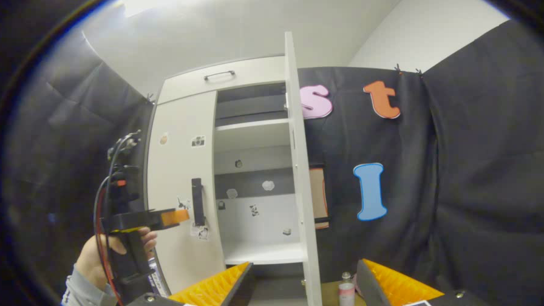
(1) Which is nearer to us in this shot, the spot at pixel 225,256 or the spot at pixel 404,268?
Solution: Closer: the spot at pixel 225,256
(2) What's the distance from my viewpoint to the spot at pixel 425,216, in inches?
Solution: 28.9 inches or so.
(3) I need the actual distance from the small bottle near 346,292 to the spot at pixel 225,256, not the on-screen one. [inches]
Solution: Estimated: 19.3 inches.
